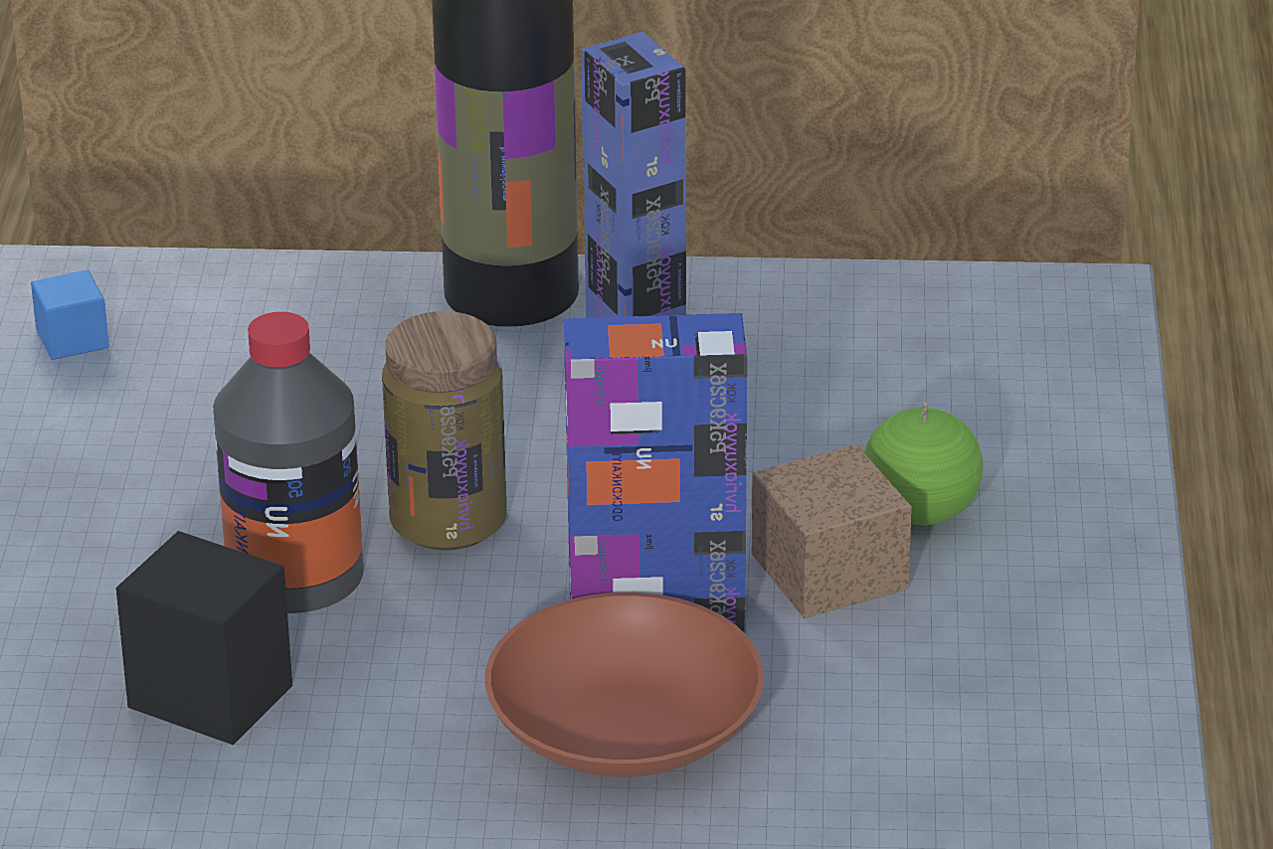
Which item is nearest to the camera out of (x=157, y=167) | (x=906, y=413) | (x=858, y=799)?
(x=858, y=799)

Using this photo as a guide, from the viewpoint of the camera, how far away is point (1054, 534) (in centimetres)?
213.4

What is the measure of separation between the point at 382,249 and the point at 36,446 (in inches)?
22.63

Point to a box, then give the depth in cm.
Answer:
(634, 179), 217.9 cm

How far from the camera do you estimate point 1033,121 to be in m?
2.670

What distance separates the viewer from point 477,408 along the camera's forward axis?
207.8 cm

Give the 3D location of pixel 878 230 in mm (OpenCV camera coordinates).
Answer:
(159, -128, 2721)

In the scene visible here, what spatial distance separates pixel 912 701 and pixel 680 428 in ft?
0.580

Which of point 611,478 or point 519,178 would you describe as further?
point 519,178

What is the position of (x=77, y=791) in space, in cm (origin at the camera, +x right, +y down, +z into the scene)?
(-26.6, 17.5, 196.8)

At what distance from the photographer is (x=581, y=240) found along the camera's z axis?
2736mm

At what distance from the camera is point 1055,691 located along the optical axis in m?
2.025

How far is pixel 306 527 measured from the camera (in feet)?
6.744

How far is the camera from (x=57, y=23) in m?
2.662

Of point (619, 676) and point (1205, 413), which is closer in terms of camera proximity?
point (619, 676)

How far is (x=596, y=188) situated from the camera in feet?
7.250

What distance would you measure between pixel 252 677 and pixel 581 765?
0.565ft

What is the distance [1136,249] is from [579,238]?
3.350 ft
